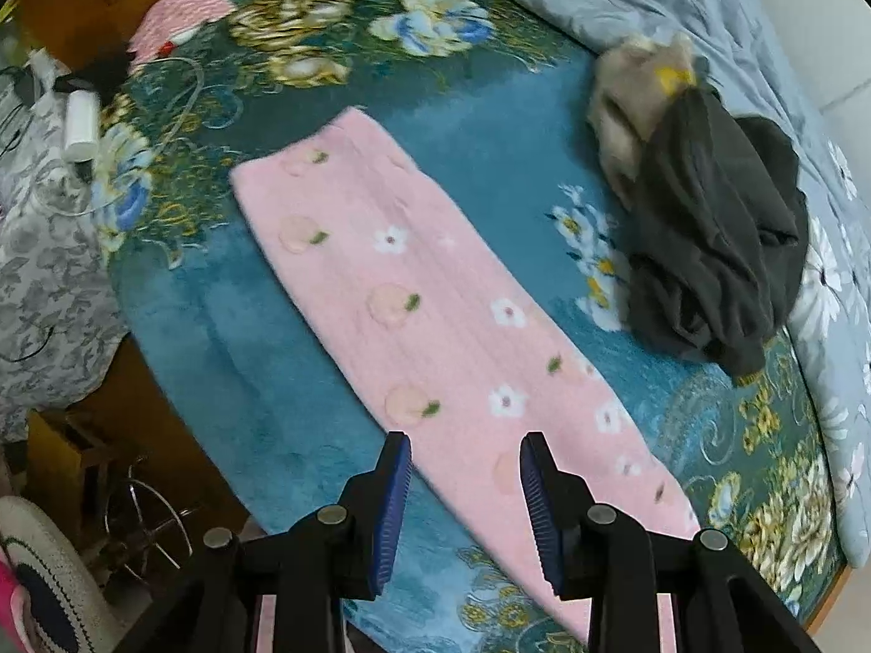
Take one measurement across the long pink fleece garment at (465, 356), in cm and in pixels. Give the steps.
Actual span ≈ 19.6 cm
Edges: (382, 427), (532, 299)
Span in pixels = √((532 − 382)² + (427 − 299)²) = 197 px
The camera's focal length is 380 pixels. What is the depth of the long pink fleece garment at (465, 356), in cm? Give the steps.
Depth = focal length × actual span / span in pixels = 380 × 19.6 / 197 = 37.8 cm
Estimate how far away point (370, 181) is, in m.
0.375
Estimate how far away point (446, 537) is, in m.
0.331
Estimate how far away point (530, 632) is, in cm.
33.5
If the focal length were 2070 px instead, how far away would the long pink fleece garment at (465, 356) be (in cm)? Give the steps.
Depth = focal length × actual span / span in pixels = 2070 × 19.6 / 197 = 205.9 cm
